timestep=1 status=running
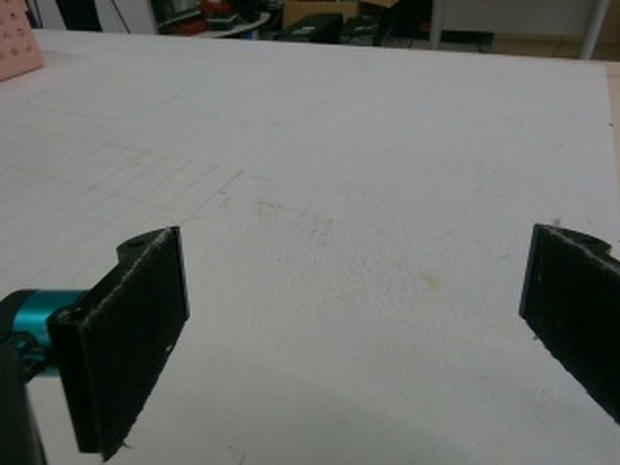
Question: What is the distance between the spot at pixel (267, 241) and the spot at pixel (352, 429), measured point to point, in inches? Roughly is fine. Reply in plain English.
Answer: Close to 4 inches.

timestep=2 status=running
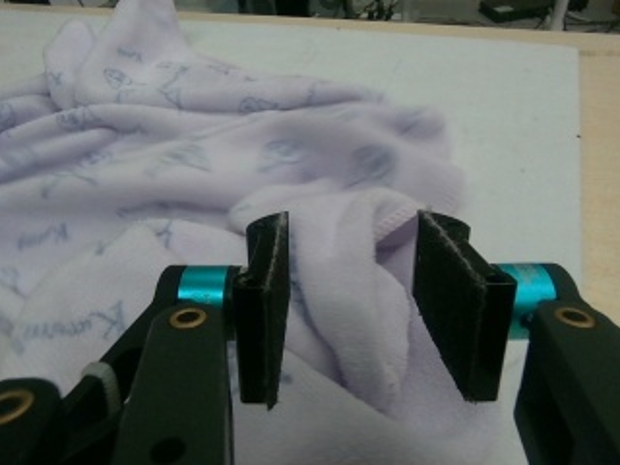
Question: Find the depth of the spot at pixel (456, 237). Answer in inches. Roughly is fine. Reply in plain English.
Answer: It's 4 inches away.

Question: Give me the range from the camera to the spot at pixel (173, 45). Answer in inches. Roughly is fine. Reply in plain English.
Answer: The spot at pixel (173, 45) sits about 14 inches away.

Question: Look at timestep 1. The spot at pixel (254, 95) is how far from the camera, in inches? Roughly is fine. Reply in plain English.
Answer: It's 14 inches away.

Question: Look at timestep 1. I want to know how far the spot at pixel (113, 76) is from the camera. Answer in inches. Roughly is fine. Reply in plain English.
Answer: It's roughly 17 inches from the lens.

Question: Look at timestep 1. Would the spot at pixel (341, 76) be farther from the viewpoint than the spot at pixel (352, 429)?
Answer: yes

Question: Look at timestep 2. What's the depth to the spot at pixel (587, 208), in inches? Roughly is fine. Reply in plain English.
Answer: Roughly 9 inches from the viewpoint.

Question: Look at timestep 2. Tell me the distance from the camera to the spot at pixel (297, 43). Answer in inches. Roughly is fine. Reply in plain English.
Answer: Approximately 15 inches.

